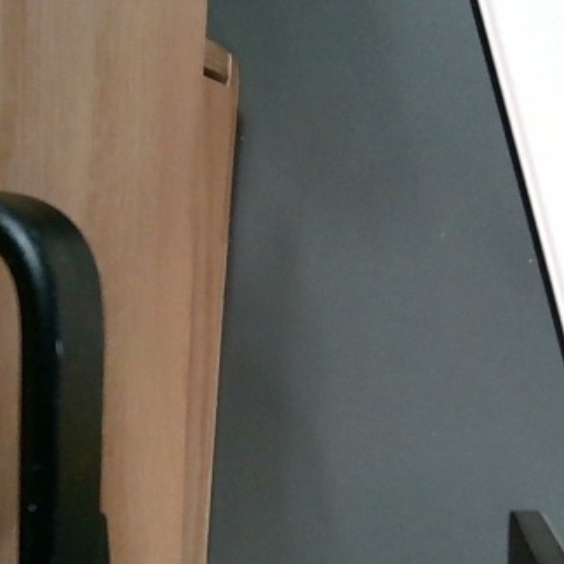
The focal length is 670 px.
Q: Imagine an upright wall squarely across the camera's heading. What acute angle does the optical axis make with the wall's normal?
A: ~68°
